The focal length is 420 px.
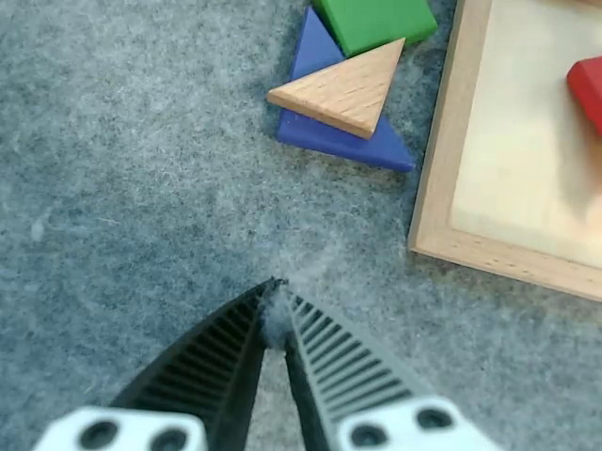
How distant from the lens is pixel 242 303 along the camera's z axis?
11.5cm

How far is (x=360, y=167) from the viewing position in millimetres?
147

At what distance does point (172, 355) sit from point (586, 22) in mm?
186

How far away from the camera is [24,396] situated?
0.418ft

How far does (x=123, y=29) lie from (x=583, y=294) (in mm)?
178

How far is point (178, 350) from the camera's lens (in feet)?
0.313

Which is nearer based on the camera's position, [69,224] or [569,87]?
[69,224]

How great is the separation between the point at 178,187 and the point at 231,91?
3.8cm

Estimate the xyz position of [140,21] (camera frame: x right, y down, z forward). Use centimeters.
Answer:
(-5.5, -7.1, 14.7)

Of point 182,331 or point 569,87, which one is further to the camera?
point 569,87

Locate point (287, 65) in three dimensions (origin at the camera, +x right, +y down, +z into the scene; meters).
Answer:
(-0.005, -0.057, 0.150)

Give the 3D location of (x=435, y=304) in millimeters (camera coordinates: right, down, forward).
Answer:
(45, 26, 143)

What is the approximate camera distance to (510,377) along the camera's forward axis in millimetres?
141

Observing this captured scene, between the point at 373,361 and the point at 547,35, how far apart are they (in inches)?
5.64

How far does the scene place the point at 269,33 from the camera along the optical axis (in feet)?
0.495

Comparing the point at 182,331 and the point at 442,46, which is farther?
the point at 442,46

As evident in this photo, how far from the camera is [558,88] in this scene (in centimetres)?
15.6

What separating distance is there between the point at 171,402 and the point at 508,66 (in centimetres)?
15.5

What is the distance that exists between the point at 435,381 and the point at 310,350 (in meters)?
0.064

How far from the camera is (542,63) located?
0.157 meters

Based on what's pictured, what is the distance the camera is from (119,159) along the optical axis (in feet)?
0.460
